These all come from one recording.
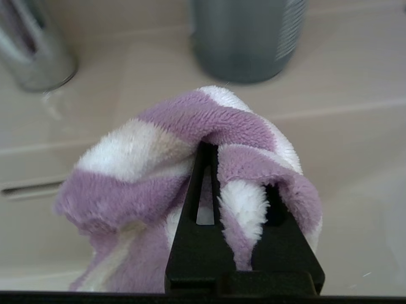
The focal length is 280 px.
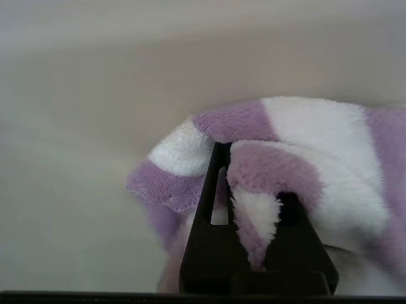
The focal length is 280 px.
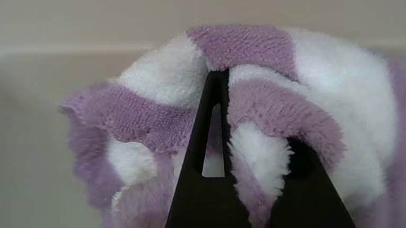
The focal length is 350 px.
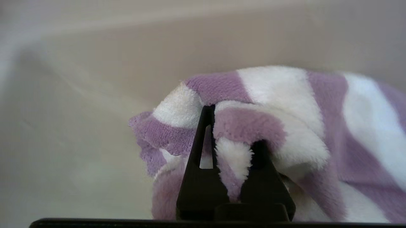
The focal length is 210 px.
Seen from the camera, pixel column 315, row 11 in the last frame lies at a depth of 4.5 in.
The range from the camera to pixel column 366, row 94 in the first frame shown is 7.4 in.
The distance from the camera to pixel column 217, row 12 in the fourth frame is 4.8 in.
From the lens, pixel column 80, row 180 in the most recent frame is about 5.9 in away.
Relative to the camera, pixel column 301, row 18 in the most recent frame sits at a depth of 4.6 in.
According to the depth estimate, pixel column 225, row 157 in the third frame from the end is 4.6 in from the camera.
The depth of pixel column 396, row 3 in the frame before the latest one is 5.4 in.
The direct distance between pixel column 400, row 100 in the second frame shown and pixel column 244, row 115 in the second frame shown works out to 3.0 in.
